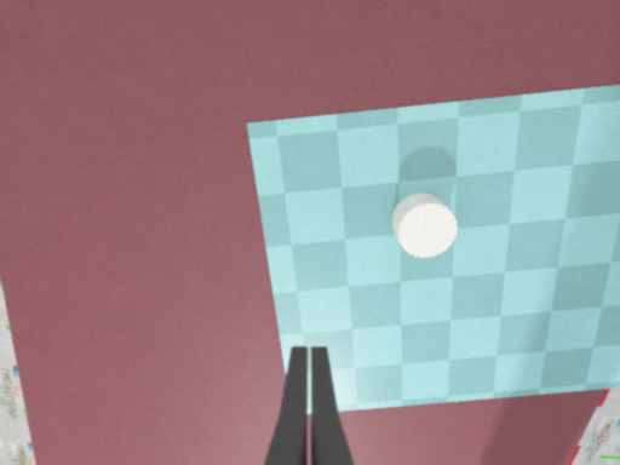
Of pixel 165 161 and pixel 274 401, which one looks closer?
pixel 165 161

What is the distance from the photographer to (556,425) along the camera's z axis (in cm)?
39.5

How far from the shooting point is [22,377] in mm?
365

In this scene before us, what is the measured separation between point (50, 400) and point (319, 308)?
0.847ft

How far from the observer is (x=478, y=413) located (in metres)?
0.388

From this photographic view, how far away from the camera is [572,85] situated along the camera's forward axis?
0.905ft

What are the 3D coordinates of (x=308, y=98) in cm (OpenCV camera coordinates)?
(-0.1, -8.8, 27.7)

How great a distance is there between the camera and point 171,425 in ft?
1.277

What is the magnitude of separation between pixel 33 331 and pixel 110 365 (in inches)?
2.65

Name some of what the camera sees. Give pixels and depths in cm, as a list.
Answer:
- cap (424,225): 28.7 cm

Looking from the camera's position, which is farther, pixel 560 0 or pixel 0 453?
pixel 0 453

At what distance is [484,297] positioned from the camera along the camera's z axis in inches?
13.31

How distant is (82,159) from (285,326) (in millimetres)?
196

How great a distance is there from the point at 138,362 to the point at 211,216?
0.153m

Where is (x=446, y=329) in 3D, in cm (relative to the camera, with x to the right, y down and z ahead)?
(11.4, 8.1, 35.0)

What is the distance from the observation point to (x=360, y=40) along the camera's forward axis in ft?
0.866

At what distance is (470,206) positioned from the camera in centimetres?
30.7

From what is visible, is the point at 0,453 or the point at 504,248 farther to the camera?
the point at 0,453
